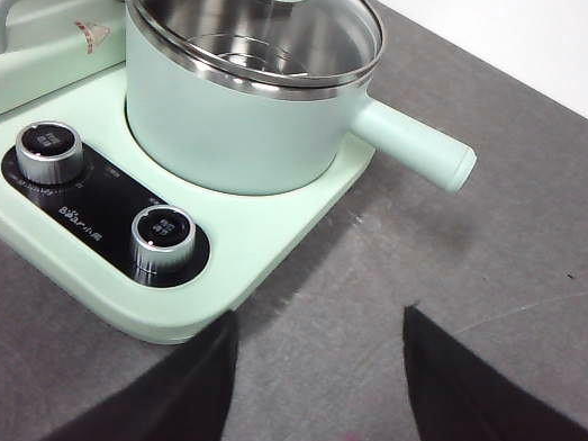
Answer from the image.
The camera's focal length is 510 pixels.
* **the point at (133, 115) depth (from camera):** 33 centimeters
* **the point at (498, 2) depth (from camera):** 61 centimeters
* **the point at (581, 111) depth (from camera):** 63 centimeters
* **the point at (264, 142) depth (from camera):** 29 centimeters
